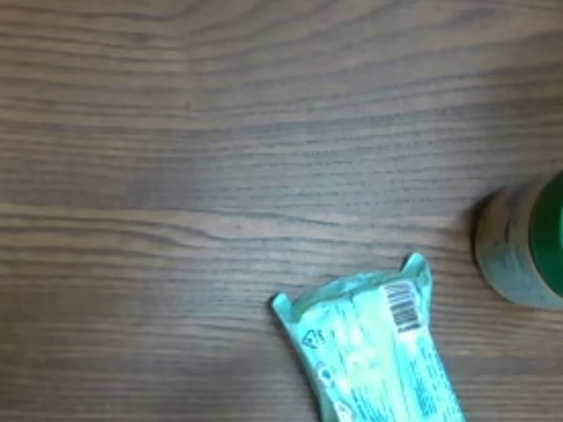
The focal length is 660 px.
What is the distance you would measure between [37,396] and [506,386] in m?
0.235

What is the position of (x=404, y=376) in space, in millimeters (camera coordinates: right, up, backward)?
(59, -79, -309)

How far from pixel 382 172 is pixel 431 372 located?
105 millimetres

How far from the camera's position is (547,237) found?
27.4 centimetres

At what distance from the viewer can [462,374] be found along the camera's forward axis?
1.113ft

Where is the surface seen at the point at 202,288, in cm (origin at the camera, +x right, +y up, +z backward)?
(-3.8, -3.8, -32.6)

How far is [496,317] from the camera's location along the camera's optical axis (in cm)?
34.6

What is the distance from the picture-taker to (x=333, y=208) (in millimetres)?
341

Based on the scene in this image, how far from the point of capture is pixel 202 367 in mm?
320

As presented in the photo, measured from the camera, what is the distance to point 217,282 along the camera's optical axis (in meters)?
0.327

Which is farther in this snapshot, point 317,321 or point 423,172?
point 423,172

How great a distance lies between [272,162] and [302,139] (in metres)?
0.020

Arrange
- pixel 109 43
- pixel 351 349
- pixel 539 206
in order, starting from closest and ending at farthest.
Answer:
1. pixel 539 206
2. pixel 351 349
3. pixel 109 43

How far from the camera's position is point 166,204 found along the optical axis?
328 millimetres

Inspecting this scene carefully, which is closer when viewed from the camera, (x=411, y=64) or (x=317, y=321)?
(x=317, y=321)

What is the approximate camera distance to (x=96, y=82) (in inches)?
13.03

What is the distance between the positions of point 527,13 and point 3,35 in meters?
0.276

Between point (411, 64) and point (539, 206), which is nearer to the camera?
point (539, 206)

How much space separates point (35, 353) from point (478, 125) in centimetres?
25.4

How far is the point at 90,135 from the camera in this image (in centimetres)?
32.7

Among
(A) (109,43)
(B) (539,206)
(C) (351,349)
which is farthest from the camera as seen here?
(A) (109,43)

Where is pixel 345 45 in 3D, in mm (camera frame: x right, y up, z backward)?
(34, 87, -353)
